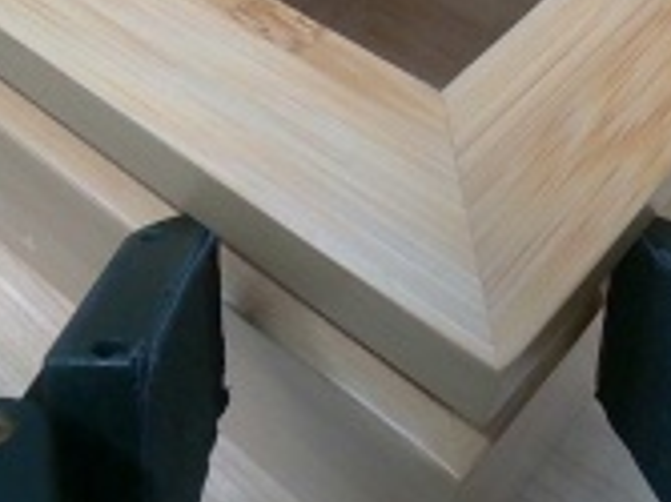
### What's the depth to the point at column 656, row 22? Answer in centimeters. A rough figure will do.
10 centimeters

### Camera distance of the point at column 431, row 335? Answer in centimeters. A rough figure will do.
8 centimeters

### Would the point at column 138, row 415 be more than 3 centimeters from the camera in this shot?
yes

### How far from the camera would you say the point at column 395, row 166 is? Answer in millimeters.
88 millimeters

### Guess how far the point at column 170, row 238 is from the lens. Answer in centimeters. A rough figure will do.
9 centimeters

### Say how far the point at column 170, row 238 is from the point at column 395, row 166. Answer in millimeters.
25 millimeters

